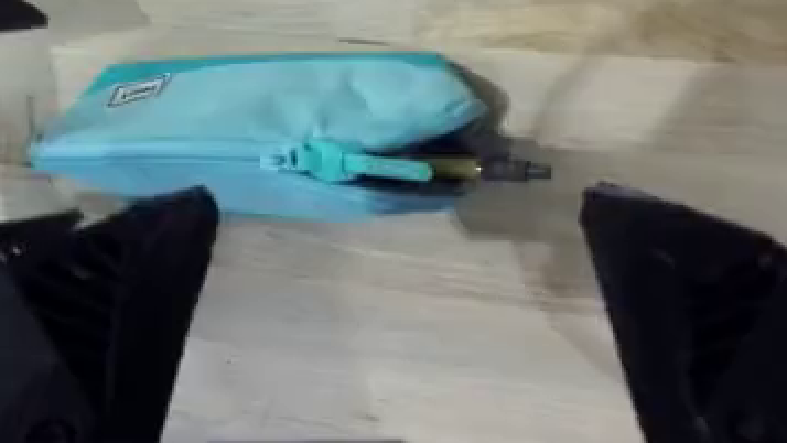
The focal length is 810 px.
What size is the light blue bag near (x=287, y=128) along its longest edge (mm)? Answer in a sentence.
The maximum extent of the light blue bag near (x=287, y=128) is roughly 210 millimeters.

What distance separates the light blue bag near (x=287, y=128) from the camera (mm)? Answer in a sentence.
The estimated depth of the light blue bag near (x=287, y=128) from the camera is 368 millimeters.

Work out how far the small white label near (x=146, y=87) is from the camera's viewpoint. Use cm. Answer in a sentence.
Looking through the camera, the small white label near (x=146, y=87) is about 42.4 centimeters away.

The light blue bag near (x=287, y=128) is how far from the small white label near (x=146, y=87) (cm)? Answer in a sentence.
The Euclidean distance from the small white label near (x=146, y=87) to the light blue bag near (x=287, y=128) measures 10.2 centimeters.

